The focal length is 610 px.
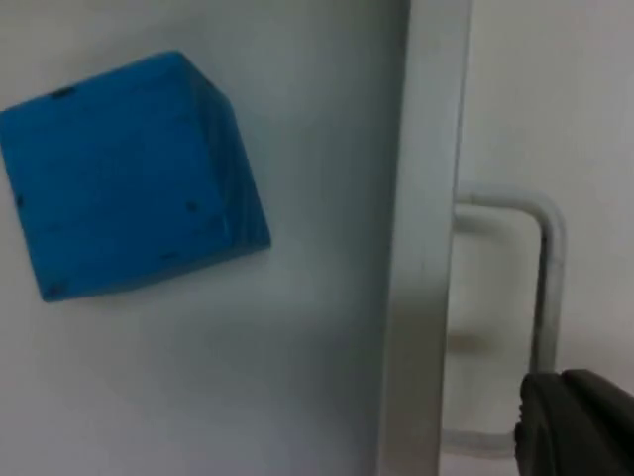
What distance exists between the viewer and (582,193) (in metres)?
0.181

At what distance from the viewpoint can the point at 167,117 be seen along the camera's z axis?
0.506 feet

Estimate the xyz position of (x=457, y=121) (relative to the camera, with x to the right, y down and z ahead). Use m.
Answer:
(0.027, -0.026, 0.123)

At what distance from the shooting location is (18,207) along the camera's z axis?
0.517 feet

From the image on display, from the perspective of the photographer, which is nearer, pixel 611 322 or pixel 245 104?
pixel 611 322

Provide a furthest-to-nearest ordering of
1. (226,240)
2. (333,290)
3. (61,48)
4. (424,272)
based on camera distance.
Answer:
(61,48), (333,290), (226,240), (424,272)

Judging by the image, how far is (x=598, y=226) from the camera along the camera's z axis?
179mm

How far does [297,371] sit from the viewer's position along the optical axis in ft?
0.658

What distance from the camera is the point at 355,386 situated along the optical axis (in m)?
0.196

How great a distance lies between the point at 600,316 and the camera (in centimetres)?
17.8

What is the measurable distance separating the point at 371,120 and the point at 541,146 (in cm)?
5.3

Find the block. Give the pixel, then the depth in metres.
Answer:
(119, 174), 0.156 metres

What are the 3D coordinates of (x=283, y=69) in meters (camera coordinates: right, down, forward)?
(-0.013, -0.061, 0.208)

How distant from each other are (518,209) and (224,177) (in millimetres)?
89

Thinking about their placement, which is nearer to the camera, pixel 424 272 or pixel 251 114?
pixel 424 272

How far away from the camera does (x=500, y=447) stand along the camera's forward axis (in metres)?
0.113

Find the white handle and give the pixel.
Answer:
(547, 258)

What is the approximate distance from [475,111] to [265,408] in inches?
4.62

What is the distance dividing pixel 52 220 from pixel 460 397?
4.99 inches
